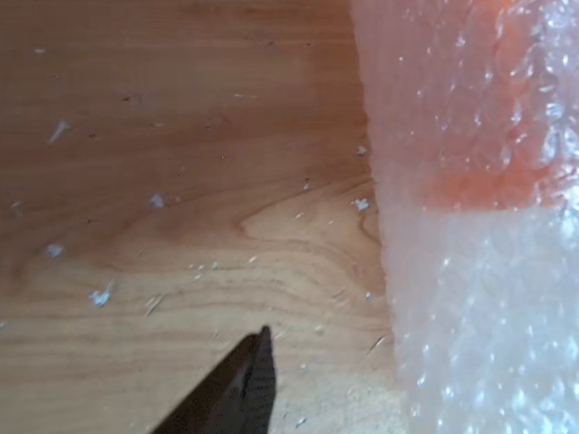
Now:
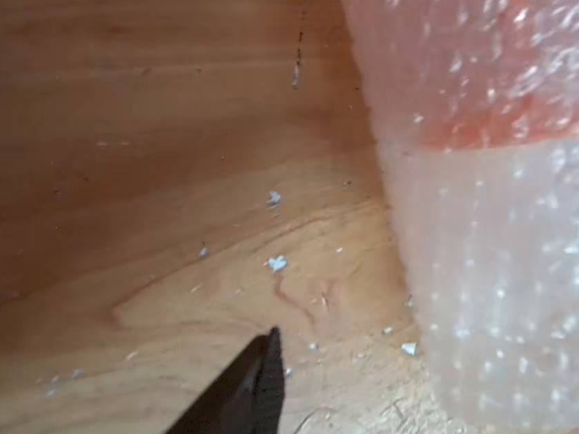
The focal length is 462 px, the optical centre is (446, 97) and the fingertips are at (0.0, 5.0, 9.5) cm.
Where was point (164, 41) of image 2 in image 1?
[283, 21]
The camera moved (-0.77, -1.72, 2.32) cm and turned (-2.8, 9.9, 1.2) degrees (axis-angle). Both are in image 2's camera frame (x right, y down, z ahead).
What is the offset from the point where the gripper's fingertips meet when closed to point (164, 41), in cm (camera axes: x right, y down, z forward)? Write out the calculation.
In image 1: (283, 21)
Lens distortion: small
Corrected for the turn = (283, 21) rotated by (2.8, -9.9, -1.2) degrees = (182, -5)
Disparity in y = -5 - 41 = -46 px
Pixels from centre = -5 - 97 = -102 px
Depth = (focal length × move down - pixels from centre × move ahead) / disparity = (462 × (-1.72) - (-102) × 2.32) / (-46) = (-794.64 - (-236.64)) / (-46) = -558 / (-46) = 12.1 cm
Right of the camera = (x - centre x) × depth / focal length = (164 - 446) × 12.1 / 462 = -7.4 cm
Down from the camera = (y - centre y) × depth / focal length = (41 - 97) × 12.1 / 462 = -1.5 cm
Offset = (right, down, depth) - fingertips = (-7.4, -1.5, 12.1) - (0.0, 5.0, 9.5) = (-7.4, -6.5, 2.6) cm
If I closed now, would that point be between the fingertips? no
